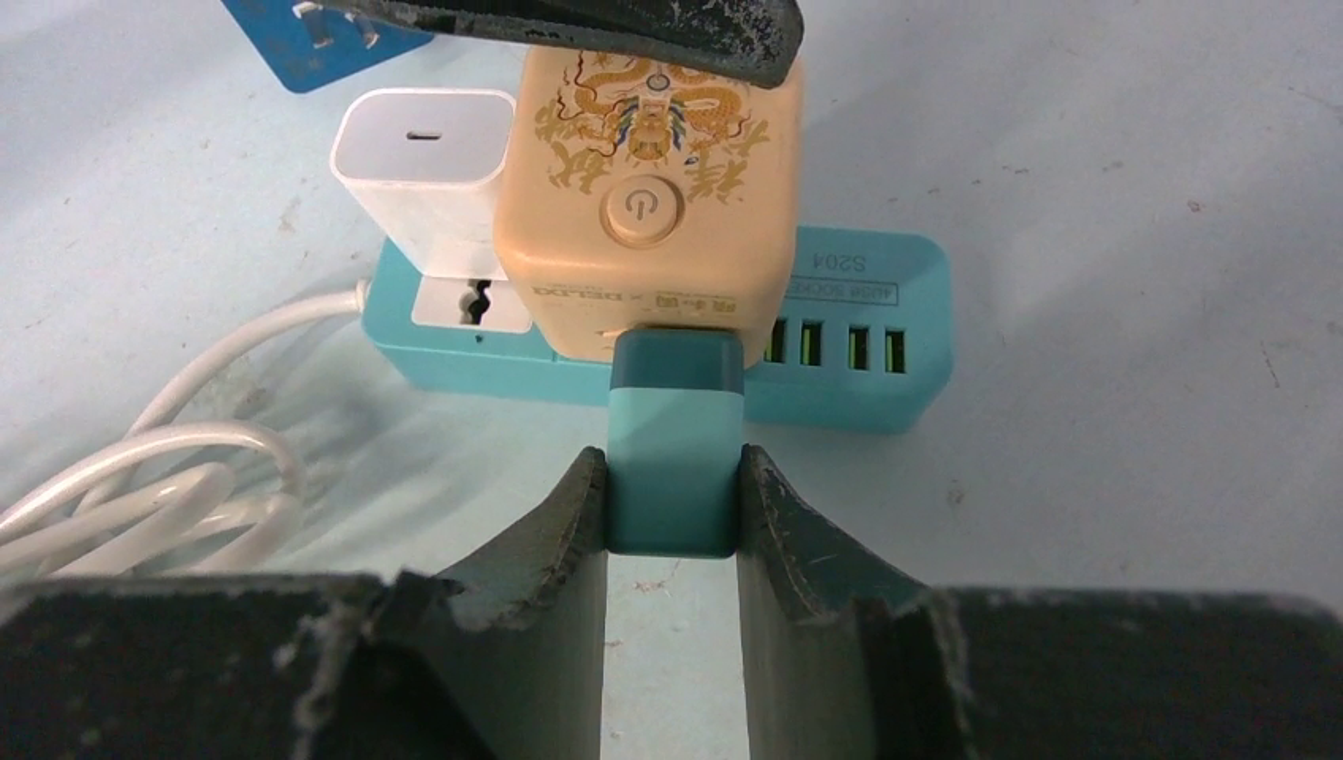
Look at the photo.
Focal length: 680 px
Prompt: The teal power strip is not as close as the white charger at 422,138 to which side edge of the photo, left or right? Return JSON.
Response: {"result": "left"}

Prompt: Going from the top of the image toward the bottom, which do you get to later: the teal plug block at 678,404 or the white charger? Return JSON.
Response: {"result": "the teal plug block"}

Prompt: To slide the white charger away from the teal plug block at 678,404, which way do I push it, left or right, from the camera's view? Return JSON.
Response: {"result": "left"}

